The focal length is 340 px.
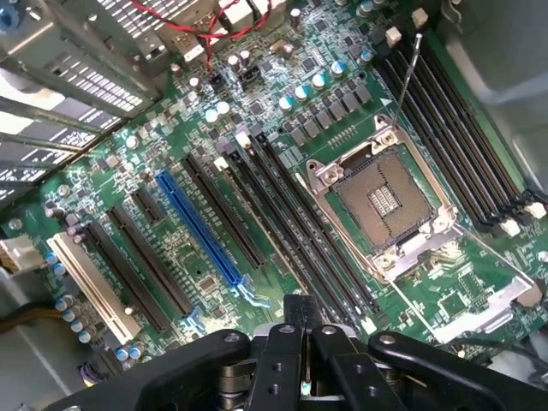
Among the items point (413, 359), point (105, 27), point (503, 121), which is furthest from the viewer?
point (503, 121)

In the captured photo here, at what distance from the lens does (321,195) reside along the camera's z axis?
231 mm

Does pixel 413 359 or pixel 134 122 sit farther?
pixel 134 122

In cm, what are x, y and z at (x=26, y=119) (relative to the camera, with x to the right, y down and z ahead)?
(-11.8, -4.3, 16.0)

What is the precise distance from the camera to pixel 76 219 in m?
0.228

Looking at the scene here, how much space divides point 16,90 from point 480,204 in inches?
10.55

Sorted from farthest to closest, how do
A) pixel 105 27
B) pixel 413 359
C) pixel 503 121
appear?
pixel 503 121 → pixel 105 27 → pixel 413 359

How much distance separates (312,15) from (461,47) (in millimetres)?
100

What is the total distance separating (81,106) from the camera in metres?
0.178

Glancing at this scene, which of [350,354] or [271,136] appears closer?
[350,354]

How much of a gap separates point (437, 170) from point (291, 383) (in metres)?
0.200

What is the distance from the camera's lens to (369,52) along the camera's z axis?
0.711ft

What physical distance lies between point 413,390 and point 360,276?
141 millimetres

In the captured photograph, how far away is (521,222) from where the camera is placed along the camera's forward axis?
218 millimetres

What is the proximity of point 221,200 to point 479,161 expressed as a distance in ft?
0.581

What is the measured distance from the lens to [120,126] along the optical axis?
22.7cm

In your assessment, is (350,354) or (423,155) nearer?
(350,354)

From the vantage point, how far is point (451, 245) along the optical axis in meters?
0.235

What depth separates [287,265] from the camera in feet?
0.765

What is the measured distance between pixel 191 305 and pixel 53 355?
0.298ft

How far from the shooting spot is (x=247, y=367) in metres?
0.100

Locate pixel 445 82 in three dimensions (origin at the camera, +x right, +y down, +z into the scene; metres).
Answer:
(0.115, -0.085, 0.222)

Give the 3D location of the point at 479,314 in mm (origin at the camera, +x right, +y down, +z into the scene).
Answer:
(111, 57, 180)
